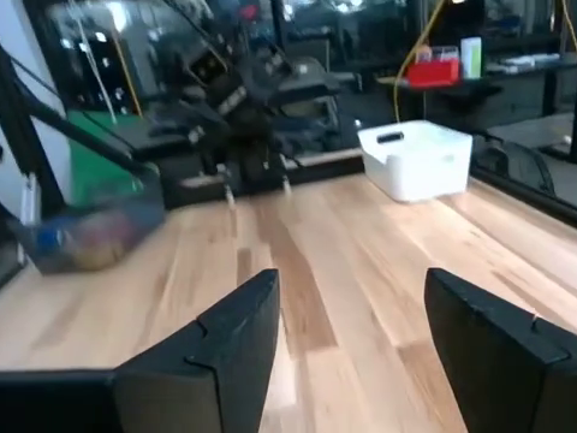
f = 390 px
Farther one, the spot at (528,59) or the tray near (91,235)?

The spot at (528,59)

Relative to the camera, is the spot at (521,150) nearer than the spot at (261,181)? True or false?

False

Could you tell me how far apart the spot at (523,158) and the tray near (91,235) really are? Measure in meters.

3.299 metres

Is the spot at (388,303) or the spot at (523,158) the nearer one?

The spot at (388,303)

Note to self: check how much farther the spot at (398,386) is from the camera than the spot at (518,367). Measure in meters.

0.224 metres

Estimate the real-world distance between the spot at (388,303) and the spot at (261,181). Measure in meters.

0.421 metres

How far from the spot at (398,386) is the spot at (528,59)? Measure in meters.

2.765 metres

